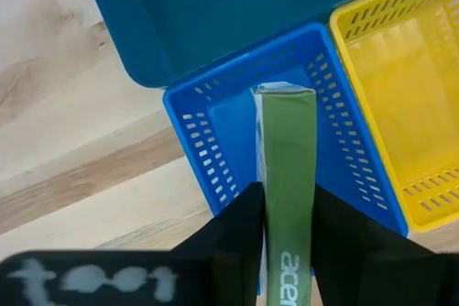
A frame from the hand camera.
Q: How far does the small blue tray at <203, 127> sit from the gripper fingertips in metres?
A: 0.135
Q: Distance from the end of the fingers to the green strip at <286, 160>, please. (Unit: metres)
A: 0.032
